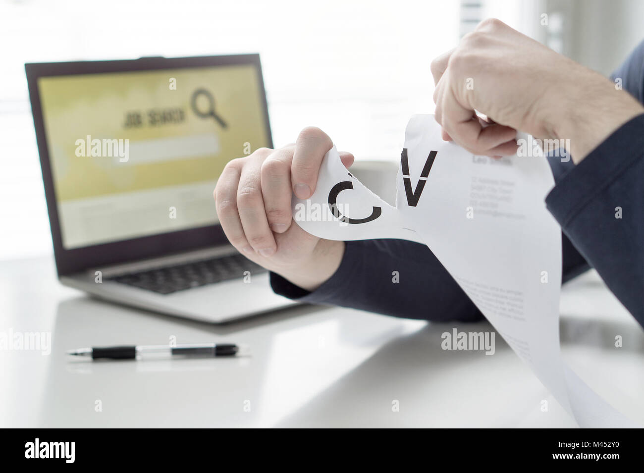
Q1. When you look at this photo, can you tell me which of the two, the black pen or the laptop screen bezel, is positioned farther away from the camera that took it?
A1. laptop screen bezel

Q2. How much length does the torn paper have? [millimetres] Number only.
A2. 274

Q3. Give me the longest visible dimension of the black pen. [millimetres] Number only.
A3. 134

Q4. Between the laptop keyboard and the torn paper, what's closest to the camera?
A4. torn paper

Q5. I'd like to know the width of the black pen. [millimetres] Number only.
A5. 9

